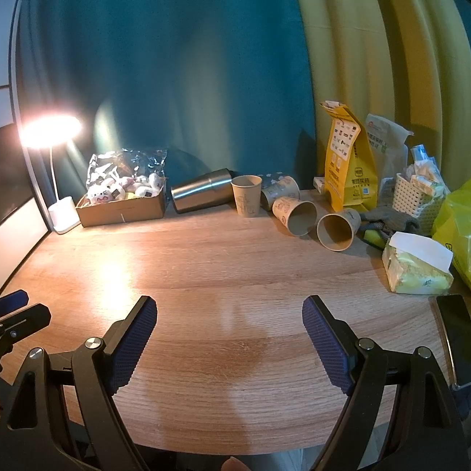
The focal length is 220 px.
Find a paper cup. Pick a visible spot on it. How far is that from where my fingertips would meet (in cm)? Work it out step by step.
Where the fingertips would meet: at (232, 298), depth ≈ 12.9 cm
Paper cup: at (243, 188), depth ≈ 47.5 cm
Ahead = object depth − fingertip depth = 47.5 − 12.9 = 34.6 cm
Right of the fingertips ≈ 2.7 cm
Down from the fingertips ≈ -14.1 cm
Total distance = √(ahead² + right² + down²) = √(34.6² + 2.7² + (-14.1)²) = 37.5 cm
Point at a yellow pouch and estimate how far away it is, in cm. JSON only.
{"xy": [350, 167], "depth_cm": 40.3}
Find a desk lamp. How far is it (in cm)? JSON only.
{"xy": [52, 129], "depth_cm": 40.9}
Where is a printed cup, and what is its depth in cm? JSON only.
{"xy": [338, 228], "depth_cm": 40.6}
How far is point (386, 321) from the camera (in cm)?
24.4
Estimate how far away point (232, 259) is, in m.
0.40
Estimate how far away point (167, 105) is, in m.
0.49
